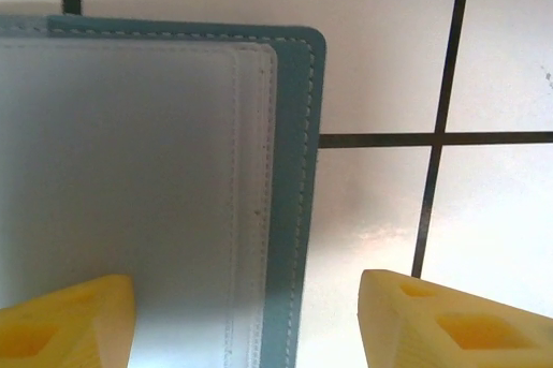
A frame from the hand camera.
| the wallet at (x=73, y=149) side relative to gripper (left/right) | left |
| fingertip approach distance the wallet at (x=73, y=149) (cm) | 1.1 |
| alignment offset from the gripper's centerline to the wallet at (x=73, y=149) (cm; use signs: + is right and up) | (-3.6, 3.1) |
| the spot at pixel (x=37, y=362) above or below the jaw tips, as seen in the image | below |
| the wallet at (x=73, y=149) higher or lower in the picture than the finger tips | higher |
